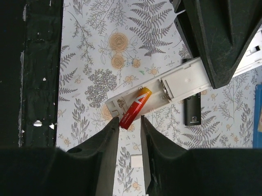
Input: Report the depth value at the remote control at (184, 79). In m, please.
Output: 0.142 meters
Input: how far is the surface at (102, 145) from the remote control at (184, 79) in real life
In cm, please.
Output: 9.6 centimeters
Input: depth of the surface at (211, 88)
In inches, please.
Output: 15.0 inches
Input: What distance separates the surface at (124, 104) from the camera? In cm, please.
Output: 15.5 centimeters
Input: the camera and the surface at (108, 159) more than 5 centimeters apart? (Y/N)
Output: Y
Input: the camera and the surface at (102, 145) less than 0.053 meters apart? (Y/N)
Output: N
